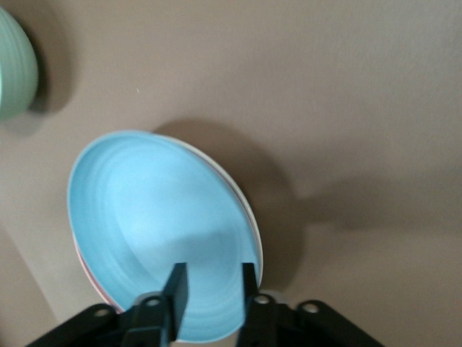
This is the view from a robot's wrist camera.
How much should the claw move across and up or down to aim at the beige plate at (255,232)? right by 2.7 cm, up by 1.7 cm
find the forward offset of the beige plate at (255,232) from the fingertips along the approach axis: 2.9 cm
